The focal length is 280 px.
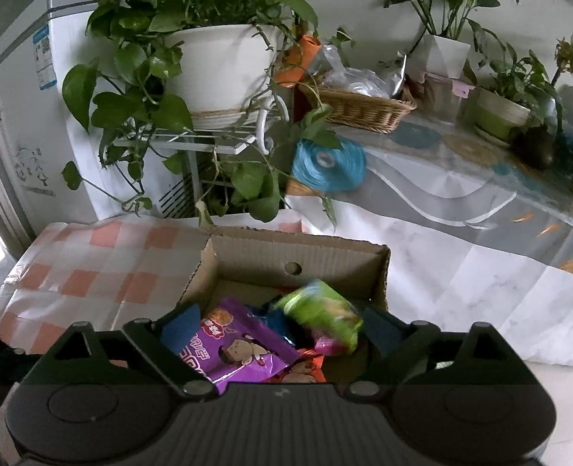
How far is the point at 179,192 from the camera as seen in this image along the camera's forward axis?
26.83 inches

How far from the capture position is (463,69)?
441 mm

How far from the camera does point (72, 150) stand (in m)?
0.349

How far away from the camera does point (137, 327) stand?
0.282 feet

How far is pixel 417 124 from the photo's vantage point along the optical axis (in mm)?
473

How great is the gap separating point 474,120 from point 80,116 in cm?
72.6

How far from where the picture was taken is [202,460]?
3.1 centimetres

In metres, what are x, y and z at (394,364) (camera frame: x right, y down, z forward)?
(0.028, 0.033, 0.062)

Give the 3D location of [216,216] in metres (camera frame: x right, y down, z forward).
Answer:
(-0.119, -0.028, 0.466)

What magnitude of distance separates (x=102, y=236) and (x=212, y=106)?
287 millimetres

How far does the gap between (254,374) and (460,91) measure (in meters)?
0.573

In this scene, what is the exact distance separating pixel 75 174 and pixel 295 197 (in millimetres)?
349

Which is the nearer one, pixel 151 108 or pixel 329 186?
pixel 151 108

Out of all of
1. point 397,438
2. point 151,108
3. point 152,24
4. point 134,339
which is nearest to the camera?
point 397,438

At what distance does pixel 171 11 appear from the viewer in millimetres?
232

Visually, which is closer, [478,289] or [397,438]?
[397,438]

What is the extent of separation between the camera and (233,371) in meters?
0.176

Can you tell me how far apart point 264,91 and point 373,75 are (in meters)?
0.194

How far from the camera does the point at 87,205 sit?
1.402ft

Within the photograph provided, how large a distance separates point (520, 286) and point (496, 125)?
0.331m

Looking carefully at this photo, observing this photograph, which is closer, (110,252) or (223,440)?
(223,440)

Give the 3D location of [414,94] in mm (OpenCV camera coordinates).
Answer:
(294, -319, 539)

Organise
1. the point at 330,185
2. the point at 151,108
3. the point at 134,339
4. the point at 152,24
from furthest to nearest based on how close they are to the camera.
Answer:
the point at 330,185 > the point at 151,108 > the point at 152,24 > the point at 134,339
